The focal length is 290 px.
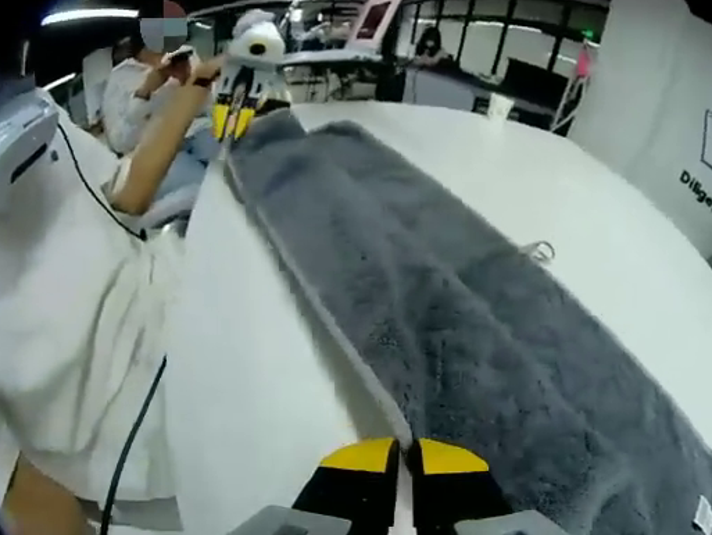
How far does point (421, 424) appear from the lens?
0.454ft

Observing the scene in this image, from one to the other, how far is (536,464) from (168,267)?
40.8cm

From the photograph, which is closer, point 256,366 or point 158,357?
point 256,366

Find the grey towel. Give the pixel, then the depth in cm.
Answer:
(492, 363), 16.0 cm

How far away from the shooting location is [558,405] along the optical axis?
0.14 m

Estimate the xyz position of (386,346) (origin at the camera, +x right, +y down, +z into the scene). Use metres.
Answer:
(0.018, 0.048, 0.172)

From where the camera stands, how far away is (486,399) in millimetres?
144

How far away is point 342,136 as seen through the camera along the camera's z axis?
420mm

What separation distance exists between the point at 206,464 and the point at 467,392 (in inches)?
6.12

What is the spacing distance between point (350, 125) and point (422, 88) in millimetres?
2488

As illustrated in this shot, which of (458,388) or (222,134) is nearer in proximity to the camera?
(458,388)

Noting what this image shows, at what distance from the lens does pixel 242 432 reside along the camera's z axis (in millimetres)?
135

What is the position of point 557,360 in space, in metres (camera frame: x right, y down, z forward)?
(0.142, 0.063, 0.166)

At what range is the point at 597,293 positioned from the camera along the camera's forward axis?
0.23 metres

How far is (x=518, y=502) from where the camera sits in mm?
100

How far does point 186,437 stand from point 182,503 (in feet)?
0.13

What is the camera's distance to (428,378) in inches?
6.17

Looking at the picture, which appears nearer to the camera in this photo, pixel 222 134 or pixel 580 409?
pixel 580 409
